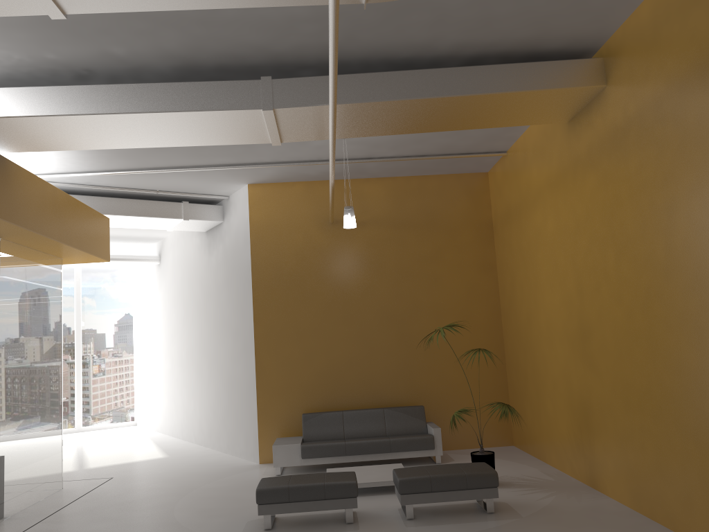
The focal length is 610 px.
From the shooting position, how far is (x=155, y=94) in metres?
5.79

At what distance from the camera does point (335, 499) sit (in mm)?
6065

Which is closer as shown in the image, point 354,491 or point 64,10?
point 64,10

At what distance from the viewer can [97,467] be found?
1019 cm

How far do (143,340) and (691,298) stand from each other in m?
13.8

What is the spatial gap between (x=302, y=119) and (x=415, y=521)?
4.13m

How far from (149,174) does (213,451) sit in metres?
5.14

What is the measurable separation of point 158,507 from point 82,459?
477 centimetres

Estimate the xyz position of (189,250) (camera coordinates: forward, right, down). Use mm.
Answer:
(12754, -3430, -324)

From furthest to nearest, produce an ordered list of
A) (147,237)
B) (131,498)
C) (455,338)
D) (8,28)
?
1. (147,237)
2. (455,338)
3. (131,498)
4. (8,28)

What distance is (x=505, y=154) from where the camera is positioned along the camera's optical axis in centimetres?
926

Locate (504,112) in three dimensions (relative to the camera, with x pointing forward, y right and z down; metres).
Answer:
(6.47, 1.58, -1.61)

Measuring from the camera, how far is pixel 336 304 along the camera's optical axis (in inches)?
393

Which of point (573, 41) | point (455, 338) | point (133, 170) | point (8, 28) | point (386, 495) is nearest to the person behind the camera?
point (8, 28)

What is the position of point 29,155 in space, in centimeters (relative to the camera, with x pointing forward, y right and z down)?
(813, -430, -146)

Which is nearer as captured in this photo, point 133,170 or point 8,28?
point 8,28

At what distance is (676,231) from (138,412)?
14506 millimetres

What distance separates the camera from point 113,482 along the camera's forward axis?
8.88 metres

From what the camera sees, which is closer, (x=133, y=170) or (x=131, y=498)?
(x=131, y=498)

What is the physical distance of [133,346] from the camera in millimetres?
16579

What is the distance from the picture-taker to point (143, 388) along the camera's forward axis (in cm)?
1575

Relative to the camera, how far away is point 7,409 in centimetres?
729

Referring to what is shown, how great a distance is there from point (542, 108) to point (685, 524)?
4.10 m
